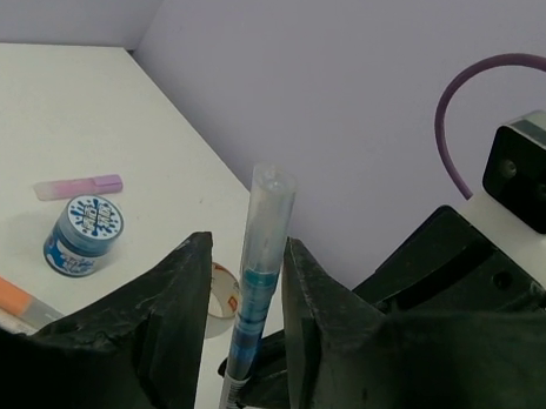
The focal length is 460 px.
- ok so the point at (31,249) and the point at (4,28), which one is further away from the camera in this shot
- the point at (4,28)
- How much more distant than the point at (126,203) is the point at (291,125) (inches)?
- 7.1 inches
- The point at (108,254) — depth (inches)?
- 21.8 inches
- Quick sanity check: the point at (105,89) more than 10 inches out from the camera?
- yes
